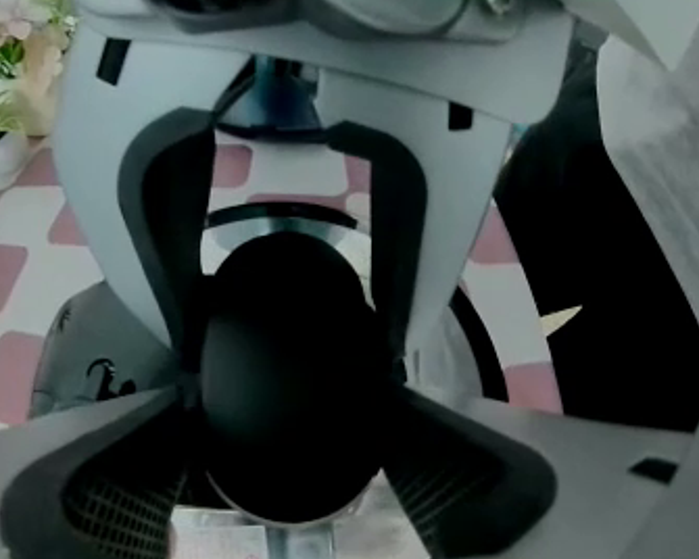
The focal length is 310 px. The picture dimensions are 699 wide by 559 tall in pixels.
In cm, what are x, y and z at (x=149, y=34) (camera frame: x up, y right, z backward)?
(5.6, -4.3, -4.8)

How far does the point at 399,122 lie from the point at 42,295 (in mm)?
254

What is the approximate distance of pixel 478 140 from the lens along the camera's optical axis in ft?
0.275

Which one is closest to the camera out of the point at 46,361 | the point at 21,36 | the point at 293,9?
the point at 293,9

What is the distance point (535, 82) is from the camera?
2.79 inches

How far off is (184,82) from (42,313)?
0.211 metres

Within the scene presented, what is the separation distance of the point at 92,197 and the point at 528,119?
0.133 meters

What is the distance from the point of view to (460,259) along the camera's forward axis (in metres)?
0.110

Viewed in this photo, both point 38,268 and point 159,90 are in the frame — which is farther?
point 38,268

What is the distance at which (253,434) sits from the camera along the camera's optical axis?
3.09 inches

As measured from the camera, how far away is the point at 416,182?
0.093m

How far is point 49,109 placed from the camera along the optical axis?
0.212 m

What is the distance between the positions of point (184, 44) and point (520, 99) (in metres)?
0.087

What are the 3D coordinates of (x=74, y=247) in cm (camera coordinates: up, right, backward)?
(1.9, -21.3, -18.6)

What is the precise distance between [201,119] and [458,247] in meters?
0.089

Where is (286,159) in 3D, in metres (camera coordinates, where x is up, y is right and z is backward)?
(0.113, -0.056, -0.276)

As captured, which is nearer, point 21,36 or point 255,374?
point 255,374

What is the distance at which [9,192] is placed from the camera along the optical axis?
193 mm

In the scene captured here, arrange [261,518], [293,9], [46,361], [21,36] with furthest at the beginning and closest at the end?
[21,36], [46,361], [261,518], [293,9]

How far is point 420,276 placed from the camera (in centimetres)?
11.1

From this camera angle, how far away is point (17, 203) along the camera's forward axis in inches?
7.49

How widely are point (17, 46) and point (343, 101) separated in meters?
0.369

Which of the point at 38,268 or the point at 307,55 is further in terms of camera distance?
the point at 38,268
